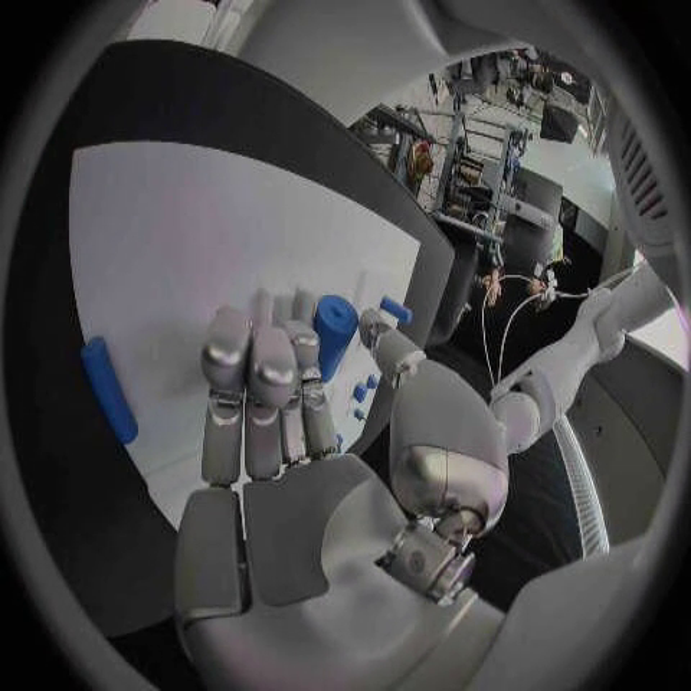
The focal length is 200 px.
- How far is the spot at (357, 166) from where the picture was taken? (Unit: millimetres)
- 138 millimetres or so.
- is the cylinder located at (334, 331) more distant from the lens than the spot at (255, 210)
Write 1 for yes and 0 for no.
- 1
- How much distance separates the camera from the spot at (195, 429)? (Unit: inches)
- Around 4.5 inches.
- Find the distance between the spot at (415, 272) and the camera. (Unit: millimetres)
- Close to 325 millimetres.
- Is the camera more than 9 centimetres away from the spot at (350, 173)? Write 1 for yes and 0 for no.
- 1
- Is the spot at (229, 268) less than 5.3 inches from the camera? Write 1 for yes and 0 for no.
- 1
